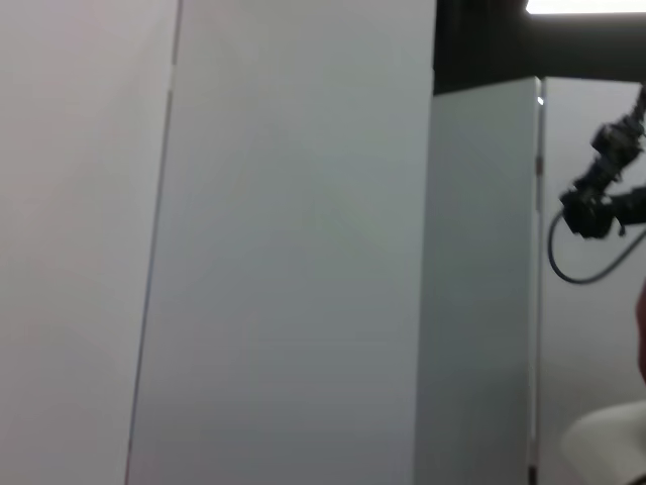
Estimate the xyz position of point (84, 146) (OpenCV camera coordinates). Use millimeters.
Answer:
(-261, -112, 698)

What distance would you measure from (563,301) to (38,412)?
998mm

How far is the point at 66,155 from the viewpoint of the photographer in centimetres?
66.5

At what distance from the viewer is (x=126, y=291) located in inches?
31.20

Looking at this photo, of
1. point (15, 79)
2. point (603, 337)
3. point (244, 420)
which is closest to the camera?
point (15, 79)

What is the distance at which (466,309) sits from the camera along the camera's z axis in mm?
1326

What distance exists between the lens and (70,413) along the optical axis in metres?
0.683

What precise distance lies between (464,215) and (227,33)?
698 millimetres

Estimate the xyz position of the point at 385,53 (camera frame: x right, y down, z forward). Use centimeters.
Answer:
(9.8, -27.3, 87.7)

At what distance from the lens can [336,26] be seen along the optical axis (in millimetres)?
888

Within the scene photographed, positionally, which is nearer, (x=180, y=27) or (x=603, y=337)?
(x=180, y=27)

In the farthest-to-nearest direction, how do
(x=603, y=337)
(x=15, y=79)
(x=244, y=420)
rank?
(x=603, y=337) > (x=244, y=420) > (x=15, y=79)

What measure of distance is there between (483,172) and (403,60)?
55.4 centimetres

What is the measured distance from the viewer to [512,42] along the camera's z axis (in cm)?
374.7

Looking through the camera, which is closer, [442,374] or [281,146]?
[281,146]

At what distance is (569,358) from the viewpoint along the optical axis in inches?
48.75

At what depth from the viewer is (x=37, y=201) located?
0.621m

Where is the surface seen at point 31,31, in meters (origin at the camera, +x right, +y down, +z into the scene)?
(-0.277, -0.208, 0.605)

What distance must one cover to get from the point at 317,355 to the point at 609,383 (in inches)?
28.39

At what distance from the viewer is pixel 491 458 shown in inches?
49.86

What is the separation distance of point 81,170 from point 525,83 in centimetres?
100.7

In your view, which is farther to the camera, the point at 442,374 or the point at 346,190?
the point at 442,374

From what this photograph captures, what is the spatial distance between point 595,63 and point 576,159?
8.943 feet
